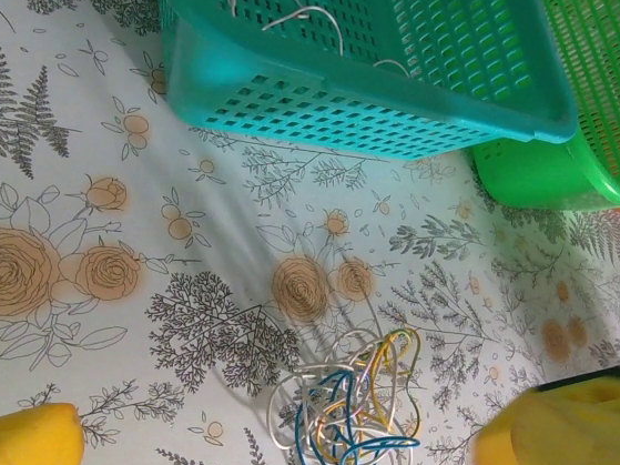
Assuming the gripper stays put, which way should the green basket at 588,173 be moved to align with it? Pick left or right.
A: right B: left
B: left
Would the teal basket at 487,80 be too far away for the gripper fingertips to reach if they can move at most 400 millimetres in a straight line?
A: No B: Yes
A: No
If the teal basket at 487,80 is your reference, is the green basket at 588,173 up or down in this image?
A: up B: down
B: down
